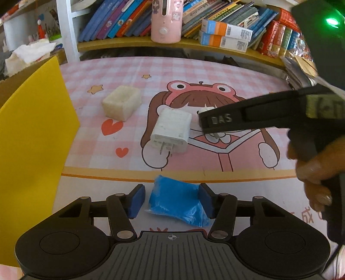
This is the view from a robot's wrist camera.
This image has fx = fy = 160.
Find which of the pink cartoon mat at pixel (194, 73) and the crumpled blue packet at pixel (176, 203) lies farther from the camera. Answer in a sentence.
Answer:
In terms of distance to the camera, between the pink cartoon mat at pixel (194, 73) and the crumpled blue packet at pixel (176, 203) the larger belongs to the pink cartoon mat.
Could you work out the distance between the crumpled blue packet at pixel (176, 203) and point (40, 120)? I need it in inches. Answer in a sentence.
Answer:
From the crumpled blue packet at pixel (176, 203) to point (40, 120) it is 6.6 in.
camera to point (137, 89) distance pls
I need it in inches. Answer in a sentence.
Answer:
The distance between the lens and point (137, 89) is 9.3 in.
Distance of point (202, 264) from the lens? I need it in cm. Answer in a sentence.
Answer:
Measured from the camera, point (202, 264) is 4.3 cm away.
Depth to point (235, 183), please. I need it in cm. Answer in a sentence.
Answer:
From the lens, point (235, 183) is about 18.0 cm away.
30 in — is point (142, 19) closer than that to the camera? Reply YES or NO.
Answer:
YES
